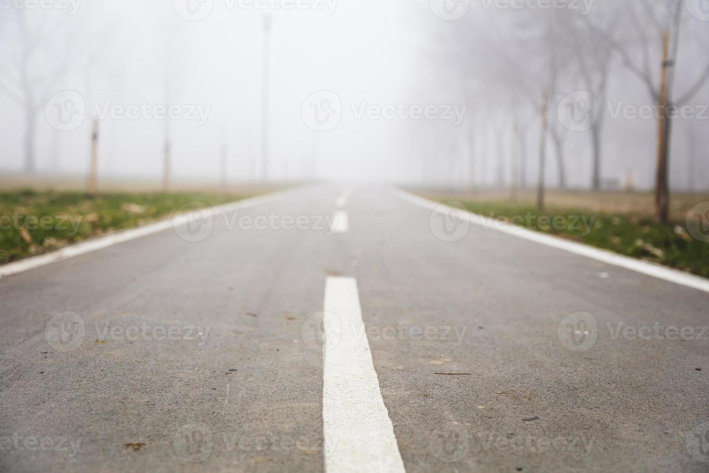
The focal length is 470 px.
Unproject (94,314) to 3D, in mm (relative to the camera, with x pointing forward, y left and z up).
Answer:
(3178, 1777, -532)

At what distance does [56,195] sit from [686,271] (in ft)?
42.9

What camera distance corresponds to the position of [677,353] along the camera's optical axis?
2660 mm

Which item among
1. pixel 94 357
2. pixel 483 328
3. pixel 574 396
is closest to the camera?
pixel 574 396

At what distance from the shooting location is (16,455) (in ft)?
5.13

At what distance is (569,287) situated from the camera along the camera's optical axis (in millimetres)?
4305

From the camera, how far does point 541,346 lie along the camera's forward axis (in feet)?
8.95

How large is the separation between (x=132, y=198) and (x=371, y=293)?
10.1 meters

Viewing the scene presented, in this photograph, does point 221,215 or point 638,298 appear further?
point 221,215

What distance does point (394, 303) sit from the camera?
12.0 feet

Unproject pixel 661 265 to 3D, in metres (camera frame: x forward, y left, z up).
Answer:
(5.42, -3.57, -0.34)

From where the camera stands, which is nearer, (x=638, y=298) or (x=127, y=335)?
(x=127, y=335)

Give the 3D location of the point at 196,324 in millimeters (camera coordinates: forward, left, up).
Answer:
(3025, 1030, -569)

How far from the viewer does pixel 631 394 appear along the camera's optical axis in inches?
82.9

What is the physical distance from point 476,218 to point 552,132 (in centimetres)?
2168

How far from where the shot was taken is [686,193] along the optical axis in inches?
733

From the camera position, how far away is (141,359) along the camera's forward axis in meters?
2.43

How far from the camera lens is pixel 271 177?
243 feet

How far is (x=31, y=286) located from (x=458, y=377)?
11.8ft

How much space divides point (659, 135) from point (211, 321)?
953 cm

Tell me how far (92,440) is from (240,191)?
75.3 feet

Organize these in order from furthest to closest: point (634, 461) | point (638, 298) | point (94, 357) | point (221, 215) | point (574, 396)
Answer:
1. point (221, 215)
2. point (638, 298)
3. point (94, 357)
4. point (574, 396)
5. point (634, 461)
